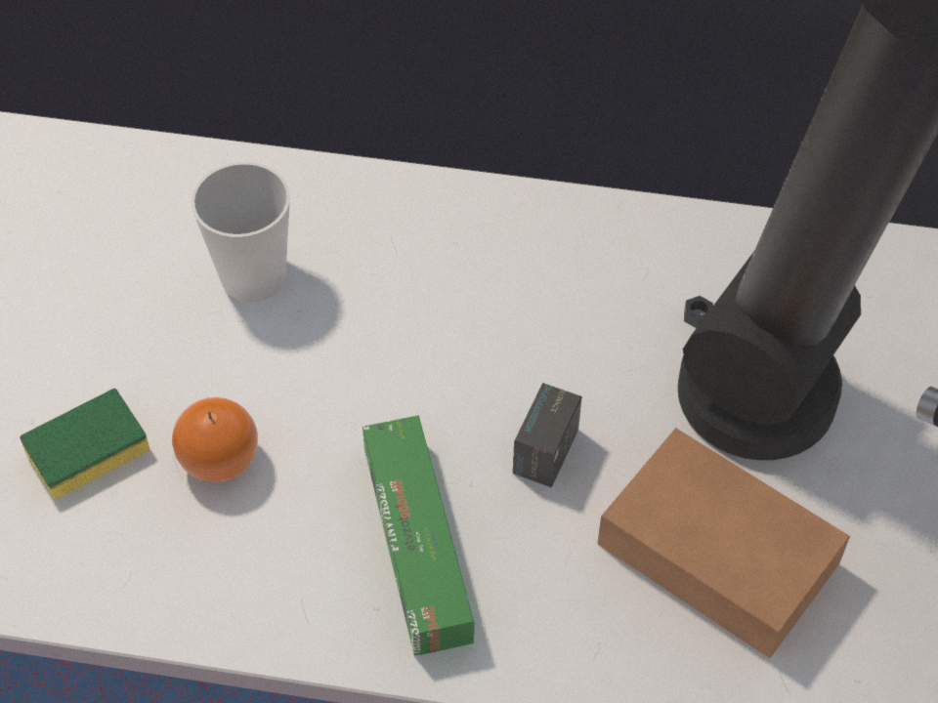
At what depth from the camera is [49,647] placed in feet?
4.555

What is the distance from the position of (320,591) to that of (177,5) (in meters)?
0.786

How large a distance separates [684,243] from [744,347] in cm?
26.7

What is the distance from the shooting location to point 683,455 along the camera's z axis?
1.431 metres

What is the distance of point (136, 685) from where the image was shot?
224.0cm

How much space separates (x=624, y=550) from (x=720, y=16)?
2.122 feet

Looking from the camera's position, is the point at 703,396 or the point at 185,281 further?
the point at 185,281

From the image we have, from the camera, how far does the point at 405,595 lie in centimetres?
136.4

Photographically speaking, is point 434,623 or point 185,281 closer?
point 434,623

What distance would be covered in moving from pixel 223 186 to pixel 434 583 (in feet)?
1.418

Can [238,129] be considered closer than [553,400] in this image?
No

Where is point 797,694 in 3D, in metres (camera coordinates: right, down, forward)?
(0.265, 0.277, 1.358)

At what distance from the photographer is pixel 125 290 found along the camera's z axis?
1594 mm

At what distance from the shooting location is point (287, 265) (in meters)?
1.613

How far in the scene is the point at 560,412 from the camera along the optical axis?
1.451m

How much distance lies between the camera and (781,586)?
4.461 feet

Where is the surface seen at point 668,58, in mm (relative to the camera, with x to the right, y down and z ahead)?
(218, -320, 1832)
